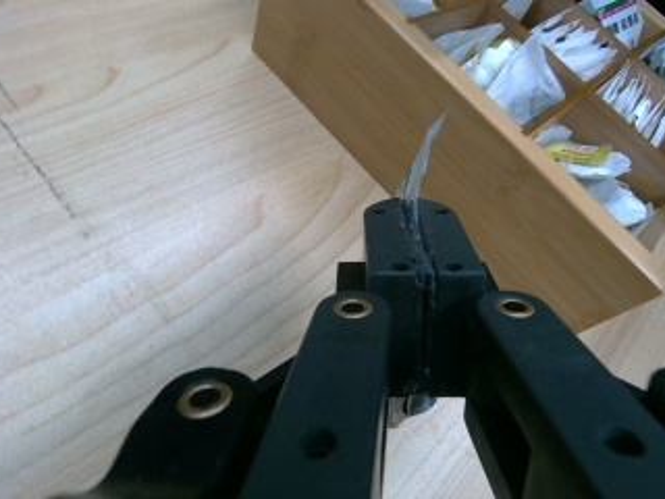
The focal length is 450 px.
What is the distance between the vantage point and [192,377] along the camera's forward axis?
6.7 cm

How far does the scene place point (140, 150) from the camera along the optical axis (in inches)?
8.18

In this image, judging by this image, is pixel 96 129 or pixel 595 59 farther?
pixel 595 59

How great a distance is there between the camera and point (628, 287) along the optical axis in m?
0.16

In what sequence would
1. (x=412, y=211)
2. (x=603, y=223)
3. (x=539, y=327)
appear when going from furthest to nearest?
(x=603, y=223) > (x=412, y=211) > (x=539, y=327)

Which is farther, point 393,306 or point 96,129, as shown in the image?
point 96,129

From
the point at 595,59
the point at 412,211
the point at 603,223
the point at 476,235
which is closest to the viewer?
the point at 412,211

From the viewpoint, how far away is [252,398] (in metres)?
0.06

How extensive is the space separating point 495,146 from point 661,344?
0.562ft

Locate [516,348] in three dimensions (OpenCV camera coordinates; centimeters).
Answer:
(2.8, 1.5, 6.5)

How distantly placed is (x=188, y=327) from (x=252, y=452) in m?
0.12

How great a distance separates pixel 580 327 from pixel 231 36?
0.24m

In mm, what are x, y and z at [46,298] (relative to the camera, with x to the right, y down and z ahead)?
(-101, 17, 168)

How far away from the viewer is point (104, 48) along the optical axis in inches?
9.07

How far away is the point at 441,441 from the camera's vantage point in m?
0.18

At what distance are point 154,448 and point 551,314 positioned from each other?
62 mm

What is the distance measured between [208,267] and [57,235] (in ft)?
0.18

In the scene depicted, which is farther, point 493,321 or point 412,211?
point 412,211

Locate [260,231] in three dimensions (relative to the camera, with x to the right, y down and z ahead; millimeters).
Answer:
(-32, -8, 206)

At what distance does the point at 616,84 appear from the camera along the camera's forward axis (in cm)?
22.2

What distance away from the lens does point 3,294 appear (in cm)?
16.5

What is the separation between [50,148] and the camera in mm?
196

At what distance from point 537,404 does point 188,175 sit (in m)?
0.19
